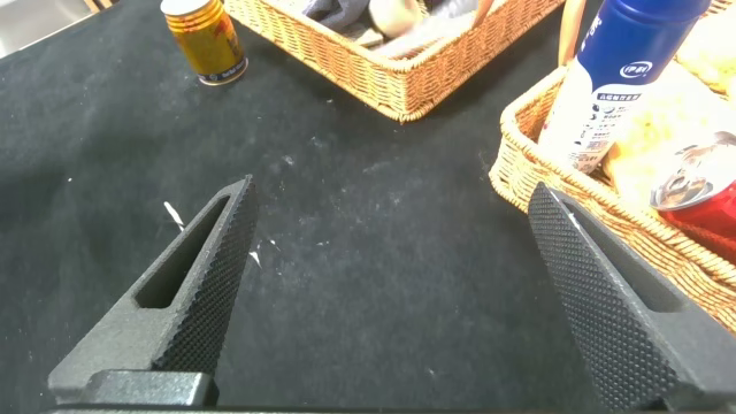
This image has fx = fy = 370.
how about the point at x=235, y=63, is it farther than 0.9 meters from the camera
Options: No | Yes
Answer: No
